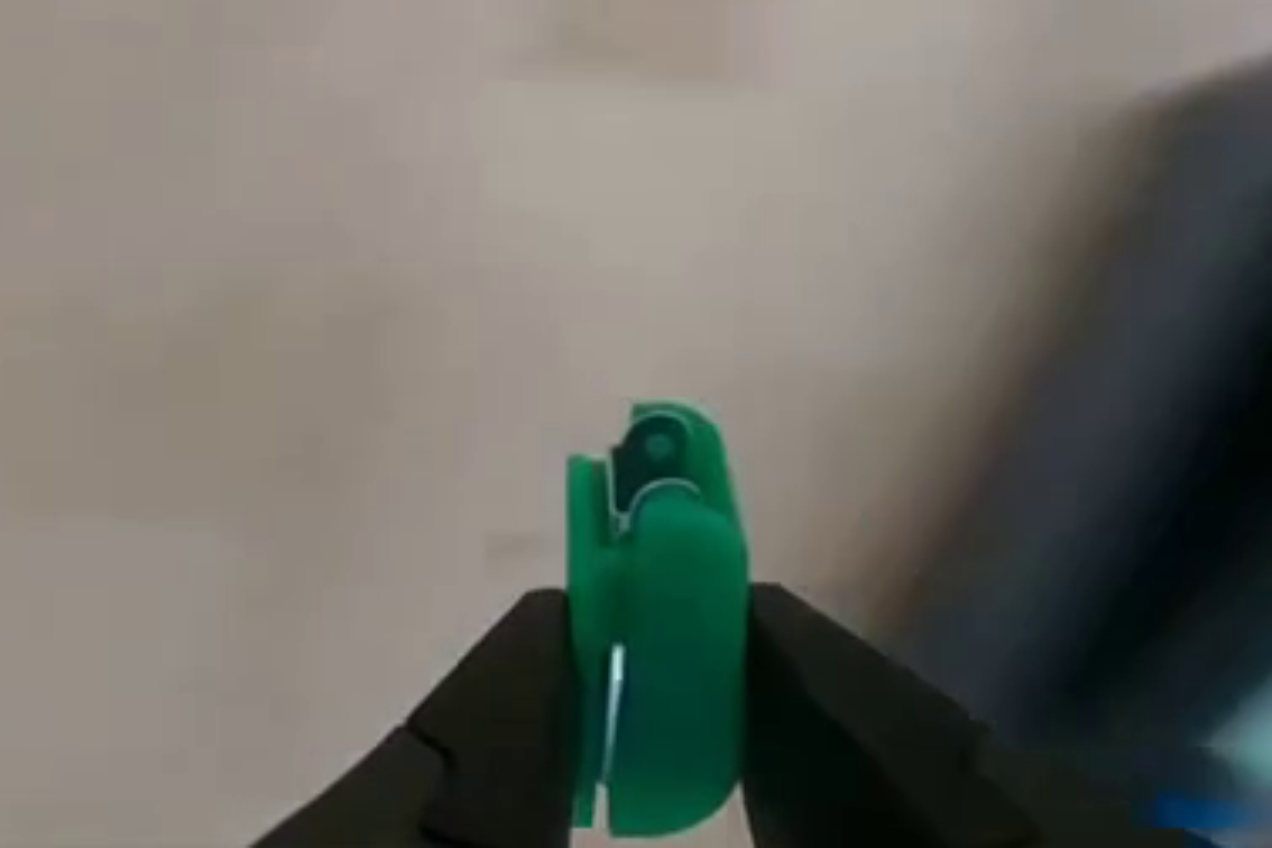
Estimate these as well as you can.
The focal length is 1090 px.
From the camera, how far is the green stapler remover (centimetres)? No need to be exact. 9 centimeters
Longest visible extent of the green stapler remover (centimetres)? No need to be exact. 4 centimeters
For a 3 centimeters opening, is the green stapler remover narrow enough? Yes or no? yes
